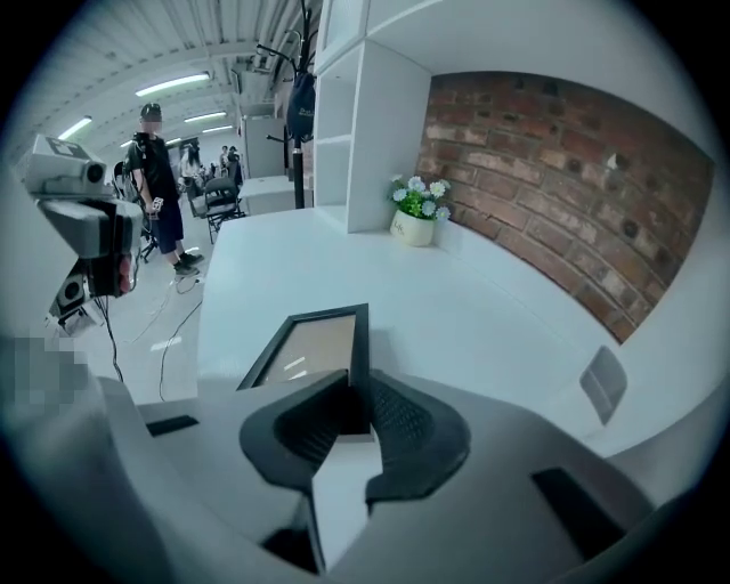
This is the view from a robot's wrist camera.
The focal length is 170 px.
[request] please estimate depth for the point at 210,341
a: 47.5 cm
b: 19.6 cm
c: 30.5 cm
d: 74.0 cm
[reply] b
[request] please estimate depth for the point at 210,225
a: 91.6 cm
b: 201.3 cm
[reply] b
[request] distance from camera to the point at 505,333?
a: 15.3 cm
b: 25.7 cm
c: 9.2 cm
[reply] b
[request] Is the camera more than 80 cm away from the point at 266,156?
a: Yes
b: No
[reply] a
[request] the camera and the point at 264,222 more than 100 cm apart?
a: No
b: Yes
[reply] a
[request] From this vantage point, how far off is the point at 469,372?
a: 12.3 cm
b: 20.4 cm
[reply] b
[request] What's the camera depth reading for the point at 500,342?
a: 37.0 cm
b: 86.6 cm
c: 24.2 cm
d: 56.6 cm
[reply] c
